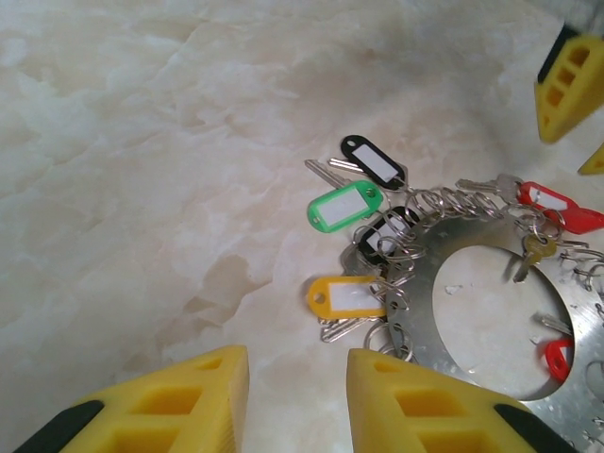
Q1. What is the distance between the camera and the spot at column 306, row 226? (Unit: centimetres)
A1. 21.5cm

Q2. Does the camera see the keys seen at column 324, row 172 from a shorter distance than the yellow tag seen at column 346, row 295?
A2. no

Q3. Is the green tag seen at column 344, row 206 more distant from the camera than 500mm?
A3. no

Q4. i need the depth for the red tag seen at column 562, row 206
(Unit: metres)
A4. 0.252m

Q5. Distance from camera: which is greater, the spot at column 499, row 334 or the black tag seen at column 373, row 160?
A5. the black tag seen at column 373, row 160

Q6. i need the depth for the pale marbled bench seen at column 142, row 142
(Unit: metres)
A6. 0.220m

